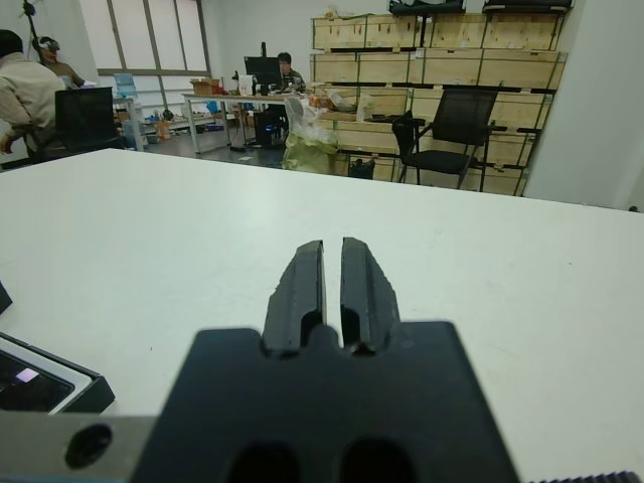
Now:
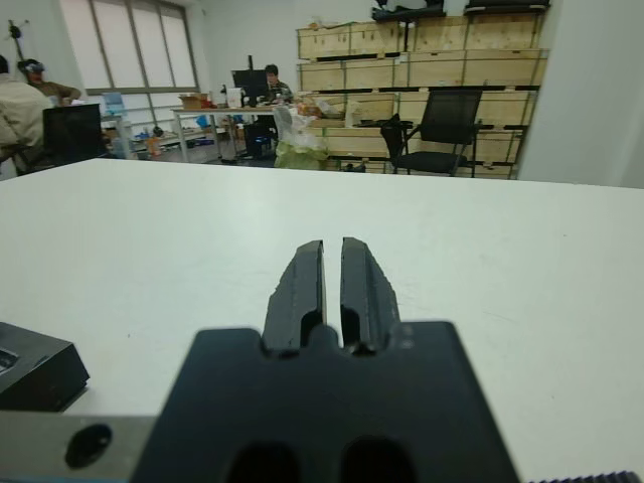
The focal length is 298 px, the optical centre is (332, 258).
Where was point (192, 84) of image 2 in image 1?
[204, 67]
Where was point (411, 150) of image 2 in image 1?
[421, 148]
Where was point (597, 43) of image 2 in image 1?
[616, 50]
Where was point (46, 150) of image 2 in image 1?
[58, 131]
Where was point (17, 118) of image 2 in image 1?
[30, 98]
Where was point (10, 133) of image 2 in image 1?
[22, 113]
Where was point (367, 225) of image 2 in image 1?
[372, 238]
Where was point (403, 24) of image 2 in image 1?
[420, 19]
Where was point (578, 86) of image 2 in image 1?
[594, 92]
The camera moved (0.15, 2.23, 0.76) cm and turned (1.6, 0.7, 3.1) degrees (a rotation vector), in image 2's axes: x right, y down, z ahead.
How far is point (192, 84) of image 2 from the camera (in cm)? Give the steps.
Match in image 1: (204, 67)
Lens distortion: small
With the camera's turn undone = (204, 67) rotated by (-1.6, -0.7, -3.1) degrees = (192, 85)
Disparity in y = 85 − 84 = 1 px, too small to triangulate
Estimated depth ≈ 501.5 cm
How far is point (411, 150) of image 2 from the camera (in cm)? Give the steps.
Match in image 1: (421, 148)
Lens distortion: small
With the camera's turn undone = (421, 148) rotated by (-1.6, -0.7, -3.1) degrees = (410, 153)
Disparity in y = 153 − 150 = 3 px, too small to triangulate
Estimated depth ≈ 249.0 cm
